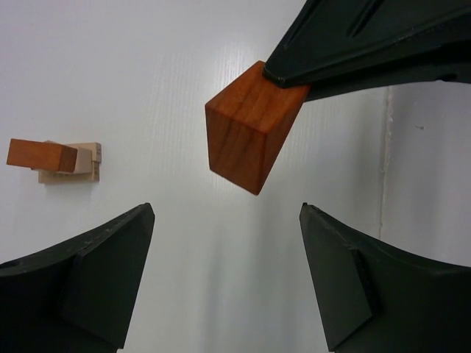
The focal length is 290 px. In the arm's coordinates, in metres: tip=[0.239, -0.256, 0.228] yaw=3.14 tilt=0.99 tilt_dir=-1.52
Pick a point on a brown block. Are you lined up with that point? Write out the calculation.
Brown block: pixel (251, 117)
Going straight down, the gripper lands at: (248, 211)
Gap right in the picture: about 0.016 m
Gap up in the picture: about 0.037 m
Picture right, in the arm's axes = (cos(yaw), sin(yaw)) = (cos(3.14), sin(3.14)) = (-1.000, 0.002)
Picture up, in the arm's axes = (-sin(yaw), cos(yaw)) = (-0.002, -1.000)
Move = gap right * picture right + gap up * picture up = 0.016 * (-1.000, 0.002) + 0.037 * (-0.002, -1.000) = (-0.016, -0.037) m
Target = tip + move = (0.239, -0.256) + (-0.016, -0.037) = (0.223, -0.293) m
Distance to move = sqrt((-0.016)^2 + (-0.037)^2) = 0.040 m
Lined up (within 0.02 m)? 0.040 >= 0.02, so no
